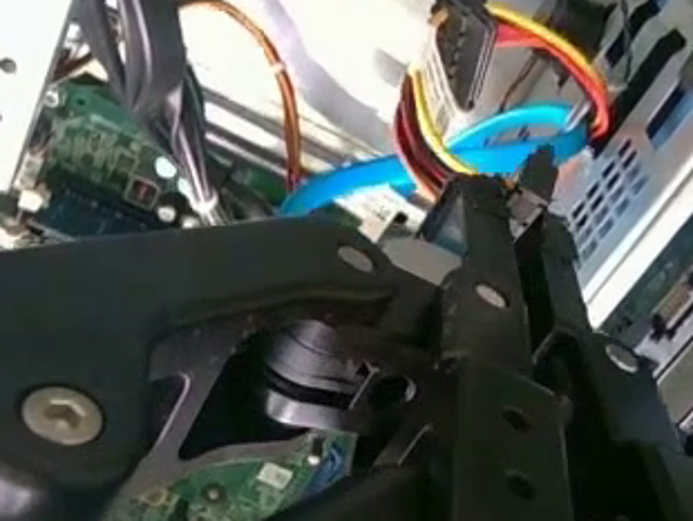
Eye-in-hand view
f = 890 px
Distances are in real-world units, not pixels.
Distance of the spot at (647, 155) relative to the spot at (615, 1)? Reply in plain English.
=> distance from the spot at (615, 1) to the spot at (647, 155) is roughly 9.2 cm
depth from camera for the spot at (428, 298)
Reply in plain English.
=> The z-distance from the camera to the spot at (428, 298) is 11.9 cm.
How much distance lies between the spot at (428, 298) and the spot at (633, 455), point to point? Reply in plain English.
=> The actual distance between the spot at (428, 298) and the spot at (633, 455) is close to 3.5 cm.
